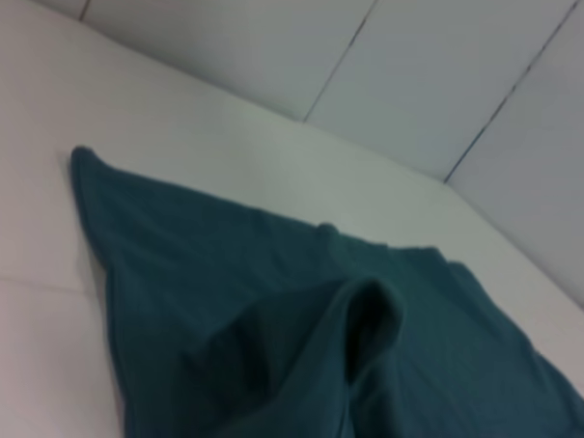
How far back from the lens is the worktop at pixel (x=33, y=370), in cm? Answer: About 28.9 cm.
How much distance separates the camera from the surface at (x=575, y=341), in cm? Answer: About 79.6 cm.
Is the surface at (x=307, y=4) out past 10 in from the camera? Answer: Yep.
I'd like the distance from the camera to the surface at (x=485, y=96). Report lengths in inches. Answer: About 44.8 in.
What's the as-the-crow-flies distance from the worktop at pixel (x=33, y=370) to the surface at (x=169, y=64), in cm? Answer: About 67.7 cm.
